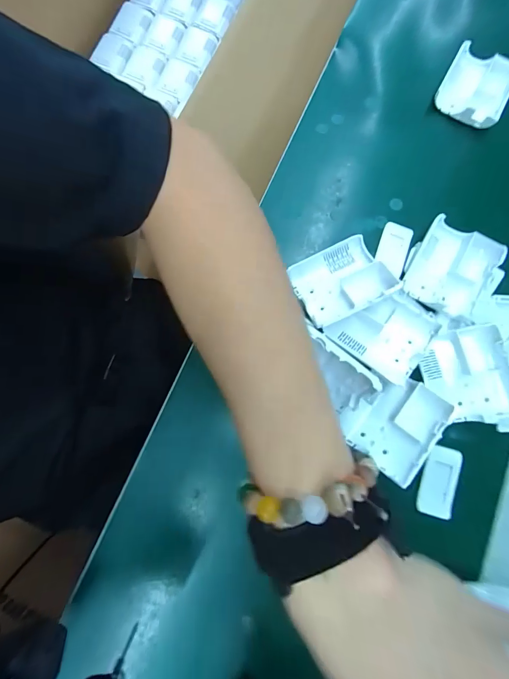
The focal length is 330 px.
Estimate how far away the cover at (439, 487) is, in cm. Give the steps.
Edges: (446, 447), (431, 517)
Real size ≈ 6.1 cm
Size in the image = √((446 - 431)² + (517 - 447)²) = 72 px
Depth = focal length · real size / size in the image = 330 · 6.1 / 72 = 28.0 cm
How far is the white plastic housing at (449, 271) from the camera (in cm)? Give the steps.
Edges: (477, 232), (436, 310)
Real size ≈ 8.3 cm
Size in the image = √((477 - 436)² + (310 - 232)²) = 88 px
Depth = focal length · real size / size in the image = 330 · 8.3 / 88 = 31.1 cm
